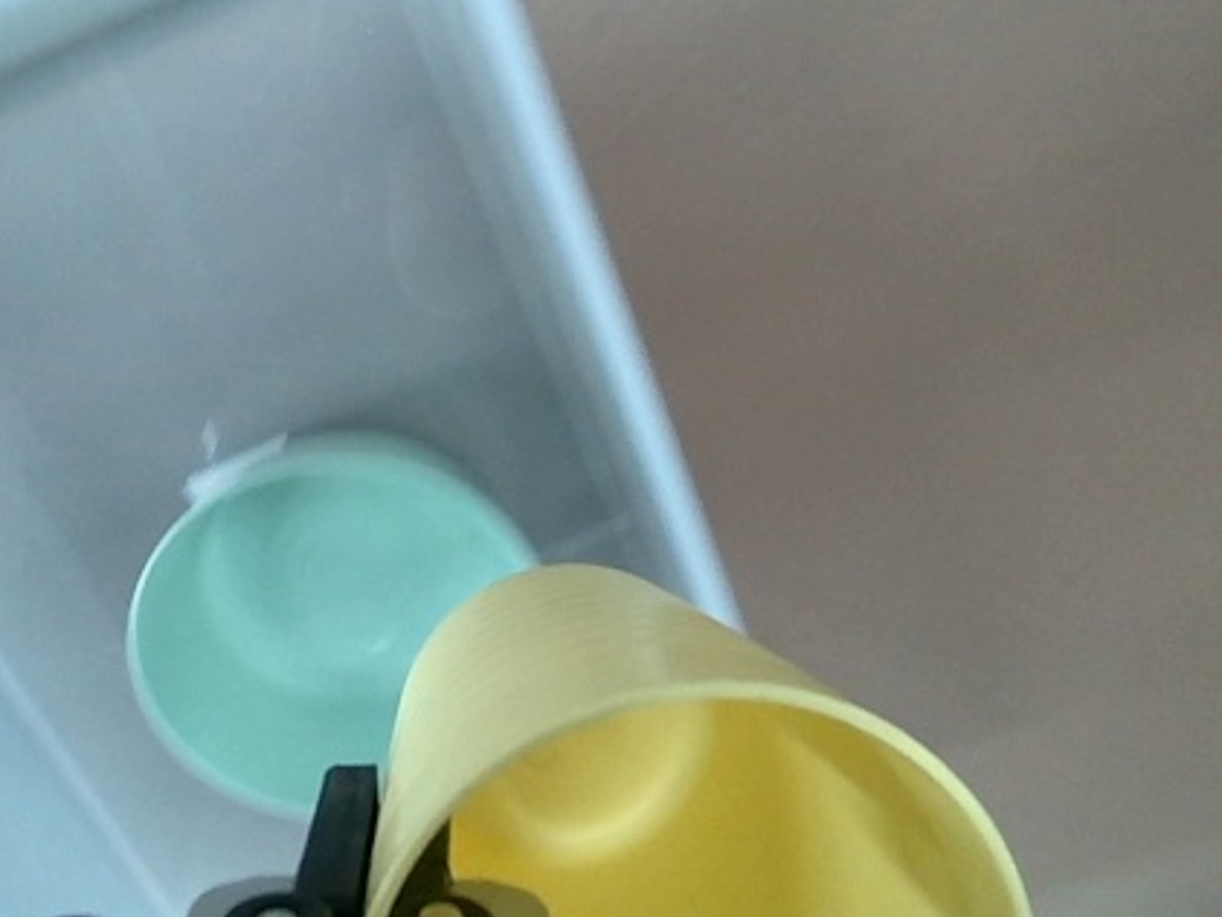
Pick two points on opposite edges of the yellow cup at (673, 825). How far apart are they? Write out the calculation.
Physical size ≈ 7.7 cm
Endpoints: (380, 818), (995, 833)
Apparent size = √((995 - 380)² + (833 - 818)²) = 615 px
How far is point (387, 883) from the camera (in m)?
0.126
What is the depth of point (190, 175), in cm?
31.3
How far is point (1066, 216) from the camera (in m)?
0.332
